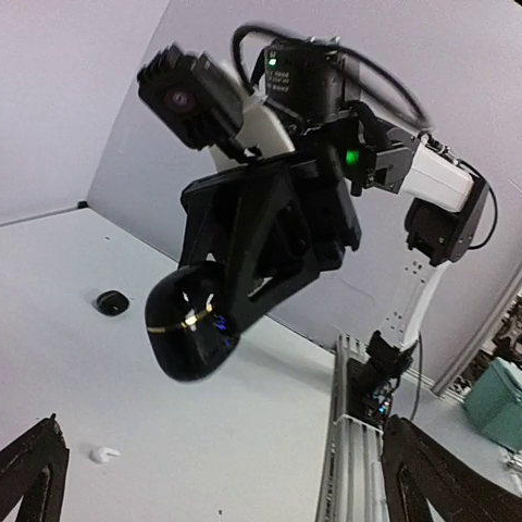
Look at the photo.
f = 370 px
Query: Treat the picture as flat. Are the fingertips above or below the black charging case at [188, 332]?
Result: below
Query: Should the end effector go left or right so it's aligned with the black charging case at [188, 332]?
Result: left
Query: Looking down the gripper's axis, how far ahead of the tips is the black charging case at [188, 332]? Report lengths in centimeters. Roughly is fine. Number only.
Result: 6
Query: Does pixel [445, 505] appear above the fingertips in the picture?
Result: no
